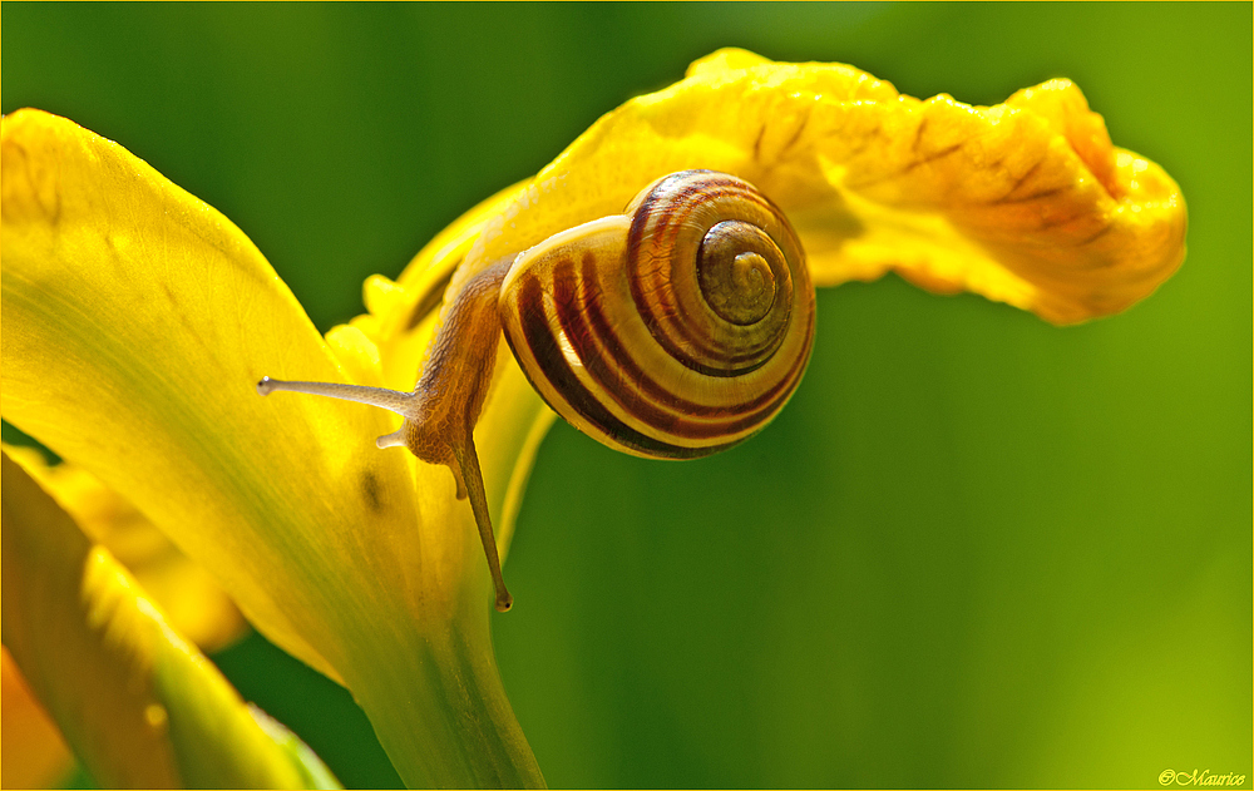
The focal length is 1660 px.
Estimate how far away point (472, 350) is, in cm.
10.8
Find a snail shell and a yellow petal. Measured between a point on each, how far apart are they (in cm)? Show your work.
Snail shell: pixel (666, 319), depth ≈ 10.2 cm
Yellow petal: pixel (889, 181), depth ≈ 10.9 cm
Offset across the image ≈ 1.8 cm
Depth offset = 10.9 - 10.2 = 0.7 cm
Total distance = √(offset across the image² + depth offset²) = √(1.8² + 0.7²) = 1.9 cm
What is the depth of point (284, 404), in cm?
10.3
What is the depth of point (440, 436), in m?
0.104
